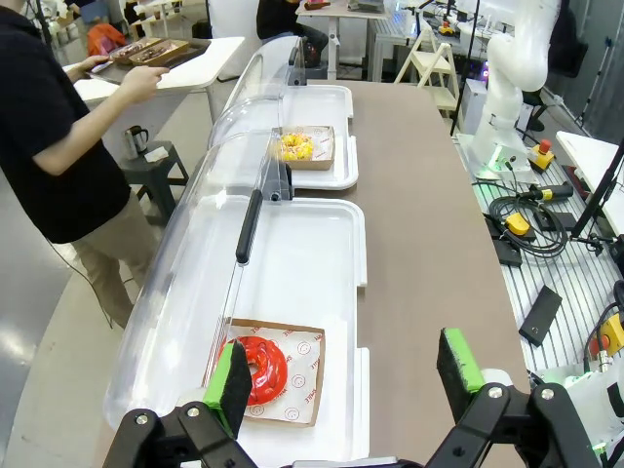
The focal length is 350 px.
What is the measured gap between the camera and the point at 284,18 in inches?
93.79

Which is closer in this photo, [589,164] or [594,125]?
[589,164]

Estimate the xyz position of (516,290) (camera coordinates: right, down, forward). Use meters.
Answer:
(0.458, 0.114, 0.695)

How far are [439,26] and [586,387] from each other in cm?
255.4

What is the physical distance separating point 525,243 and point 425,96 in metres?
0.534

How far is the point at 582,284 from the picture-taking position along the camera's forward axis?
2.267ft

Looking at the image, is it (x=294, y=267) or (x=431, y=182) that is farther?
(x=431, y=182)

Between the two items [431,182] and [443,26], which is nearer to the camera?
[431,182]

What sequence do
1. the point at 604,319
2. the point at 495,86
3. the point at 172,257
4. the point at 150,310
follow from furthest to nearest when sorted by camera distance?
the point at 495,86, the point at 604,319, the point at 172,257, the point at 150,310

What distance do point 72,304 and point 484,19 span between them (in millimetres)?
3015

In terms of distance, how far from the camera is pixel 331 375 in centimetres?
43.2

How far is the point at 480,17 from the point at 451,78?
0.629m

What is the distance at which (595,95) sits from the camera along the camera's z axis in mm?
2507

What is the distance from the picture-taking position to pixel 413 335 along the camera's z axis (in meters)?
0.475

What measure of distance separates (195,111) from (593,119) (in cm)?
383.2

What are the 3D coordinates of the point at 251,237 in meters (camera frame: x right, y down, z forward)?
(-0.058, -0.001, 0.336)

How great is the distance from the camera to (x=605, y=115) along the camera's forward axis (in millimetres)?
2400

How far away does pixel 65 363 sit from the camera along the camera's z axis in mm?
1286

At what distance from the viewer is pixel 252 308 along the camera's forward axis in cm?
50.2

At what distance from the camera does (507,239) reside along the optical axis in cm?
76.5

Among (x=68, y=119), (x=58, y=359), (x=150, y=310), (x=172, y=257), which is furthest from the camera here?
(x=58, y=359)

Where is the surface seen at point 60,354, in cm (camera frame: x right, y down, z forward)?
(-118.8, 54.8, 131.4)

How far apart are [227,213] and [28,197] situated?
0.562 meters
